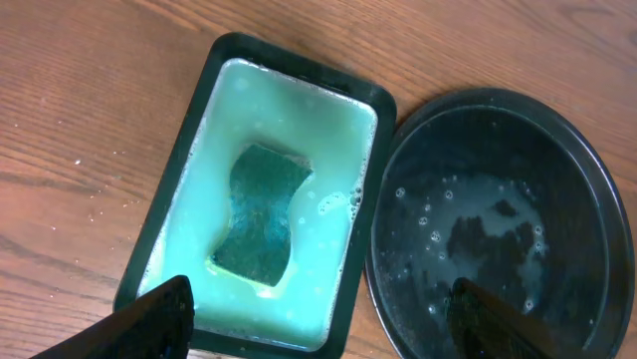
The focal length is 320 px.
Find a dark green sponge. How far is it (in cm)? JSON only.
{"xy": [261, 215], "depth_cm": 30.8}
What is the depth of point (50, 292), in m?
0.263
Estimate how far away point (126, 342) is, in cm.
6.5
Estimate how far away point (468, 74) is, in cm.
40.4
